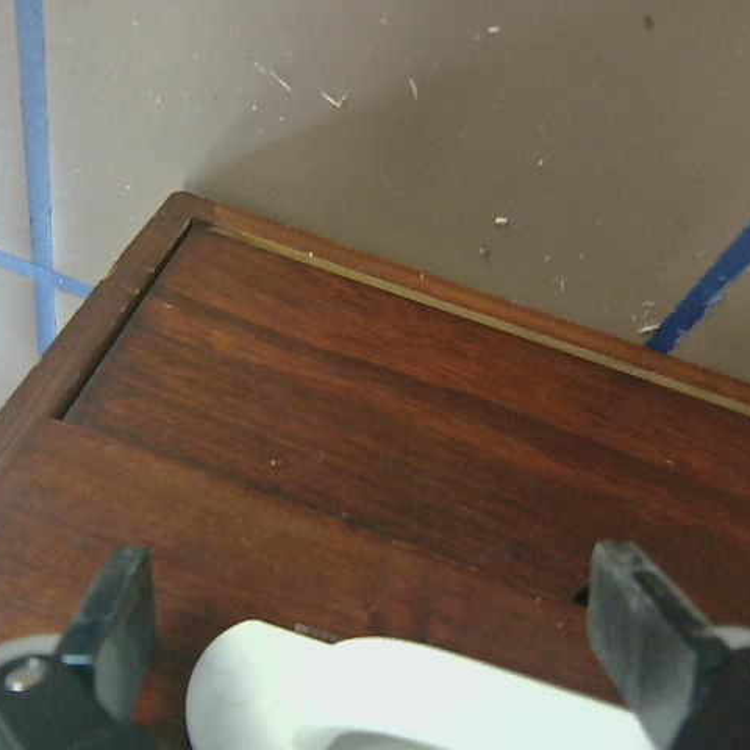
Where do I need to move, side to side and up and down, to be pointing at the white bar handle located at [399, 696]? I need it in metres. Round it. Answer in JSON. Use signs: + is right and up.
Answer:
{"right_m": 0.01, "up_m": -0.04}
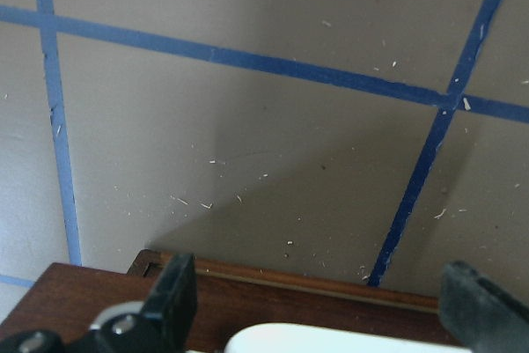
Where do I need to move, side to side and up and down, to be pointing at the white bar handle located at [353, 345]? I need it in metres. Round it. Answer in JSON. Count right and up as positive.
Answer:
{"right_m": 0.02, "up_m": -0.05}
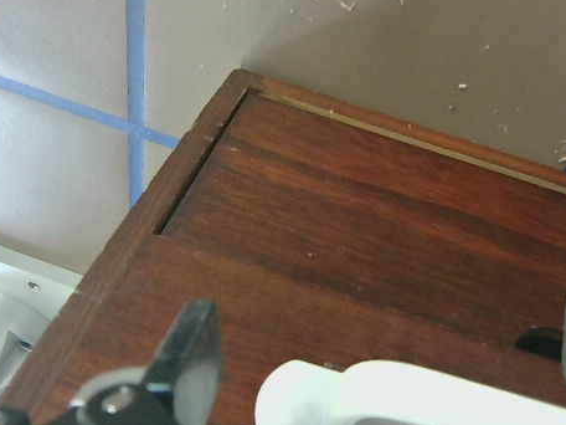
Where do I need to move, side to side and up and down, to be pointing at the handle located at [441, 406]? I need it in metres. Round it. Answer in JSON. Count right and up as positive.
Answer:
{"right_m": 0.02, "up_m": -0.04}
